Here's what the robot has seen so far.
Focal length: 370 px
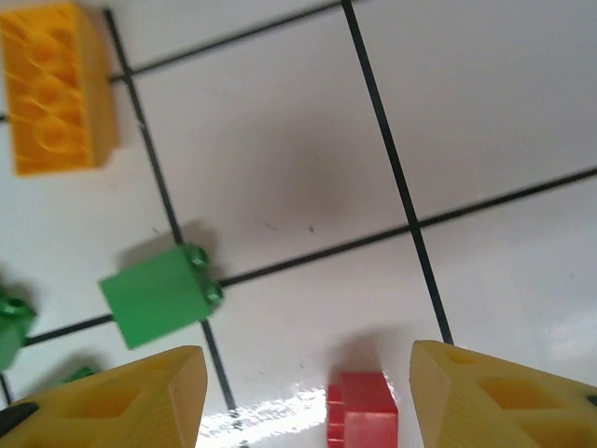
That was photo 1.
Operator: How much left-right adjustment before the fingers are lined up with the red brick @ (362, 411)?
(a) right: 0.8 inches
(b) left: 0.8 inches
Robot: (a)
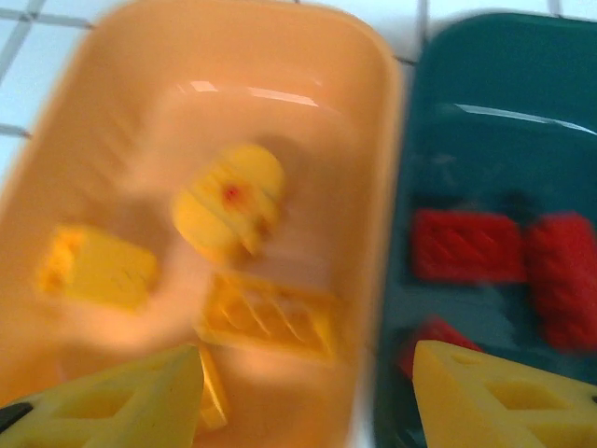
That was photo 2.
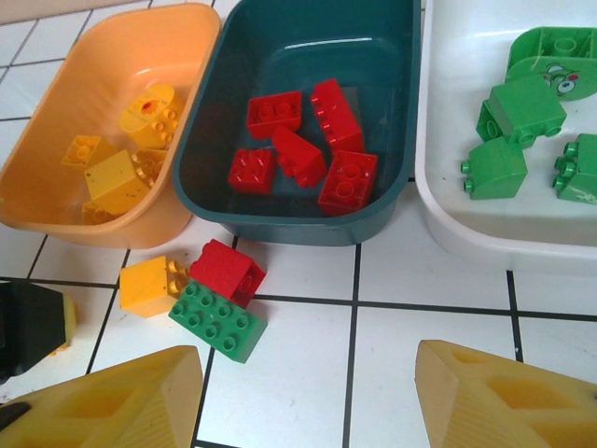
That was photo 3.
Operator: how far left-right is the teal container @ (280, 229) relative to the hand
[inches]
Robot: Left: 0.6 inches.
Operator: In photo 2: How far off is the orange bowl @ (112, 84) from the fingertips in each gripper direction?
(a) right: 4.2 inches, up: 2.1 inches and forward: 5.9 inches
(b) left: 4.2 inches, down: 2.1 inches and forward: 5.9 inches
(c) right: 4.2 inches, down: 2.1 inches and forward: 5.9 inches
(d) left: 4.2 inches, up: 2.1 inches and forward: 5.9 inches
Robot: (d)
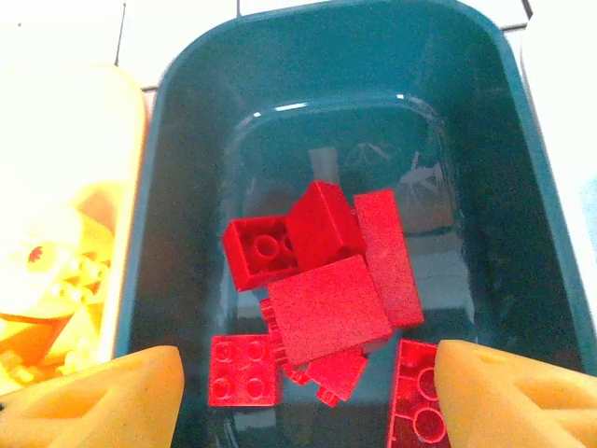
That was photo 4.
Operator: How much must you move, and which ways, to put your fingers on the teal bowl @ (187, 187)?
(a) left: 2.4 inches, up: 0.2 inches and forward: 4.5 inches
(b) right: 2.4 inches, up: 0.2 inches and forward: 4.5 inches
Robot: (a)
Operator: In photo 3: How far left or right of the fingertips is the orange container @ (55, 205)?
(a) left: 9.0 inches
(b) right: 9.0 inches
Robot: (a)
